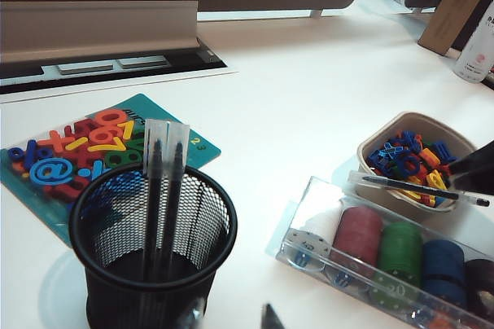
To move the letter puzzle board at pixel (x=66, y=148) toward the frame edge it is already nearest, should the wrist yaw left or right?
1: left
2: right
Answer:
2
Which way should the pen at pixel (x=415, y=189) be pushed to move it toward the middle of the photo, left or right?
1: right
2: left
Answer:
2
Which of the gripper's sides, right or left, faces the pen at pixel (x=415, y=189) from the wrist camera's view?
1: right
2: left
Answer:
1
